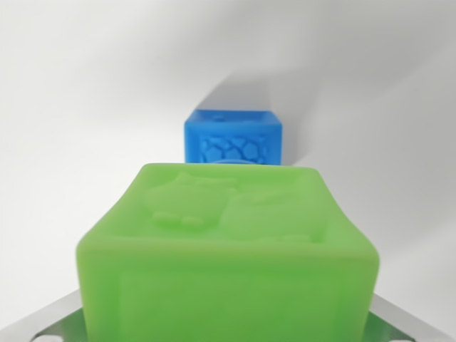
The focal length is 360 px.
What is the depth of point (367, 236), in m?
0.272
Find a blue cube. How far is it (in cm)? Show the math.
Pixel: (234, 139)
Edge pixels: (184, 136), (281, 138)
Size in pixels = sqrt((281 - 184)**2 + (138 - 136)**2) = 97 px
Physical size ~ 5.3 cm
Depth = focal length * physical size / size in pixels = 360 * 5.3 / 97 = 19.7 cm
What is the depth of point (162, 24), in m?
0.228
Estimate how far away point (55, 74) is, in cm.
23.8
